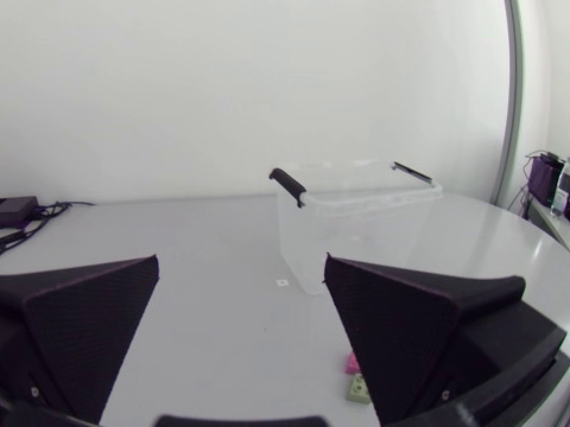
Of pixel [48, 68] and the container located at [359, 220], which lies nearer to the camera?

the container located at [359, 220]

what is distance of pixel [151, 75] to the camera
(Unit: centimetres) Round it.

approximately 56 centimetres

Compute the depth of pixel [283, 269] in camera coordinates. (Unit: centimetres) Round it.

approximately 49 centimetres

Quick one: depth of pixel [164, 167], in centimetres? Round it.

approximately 68 centimetres

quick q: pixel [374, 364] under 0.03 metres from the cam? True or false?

false

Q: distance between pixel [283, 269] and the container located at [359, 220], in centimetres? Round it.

approximately 19 centimetres

